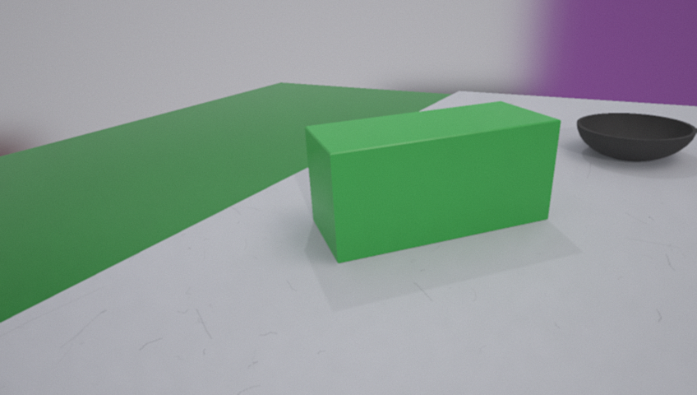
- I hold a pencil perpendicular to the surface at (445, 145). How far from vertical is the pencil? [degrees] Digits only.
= 90
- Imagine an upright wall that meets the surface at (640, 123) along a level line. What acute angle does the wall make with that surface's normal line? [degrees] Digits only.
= 64
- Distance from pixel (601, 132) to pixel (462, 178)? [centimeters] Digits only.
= 25
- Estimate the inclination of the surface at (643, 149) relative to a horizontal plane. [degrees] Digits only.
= 62
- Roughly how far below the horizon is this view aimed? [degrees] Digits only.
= 24
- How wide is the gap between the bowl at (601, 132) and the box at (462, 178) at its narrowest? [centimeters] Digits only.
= 11
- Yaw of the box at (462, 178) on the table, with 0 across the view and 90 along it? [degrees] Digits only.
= 17
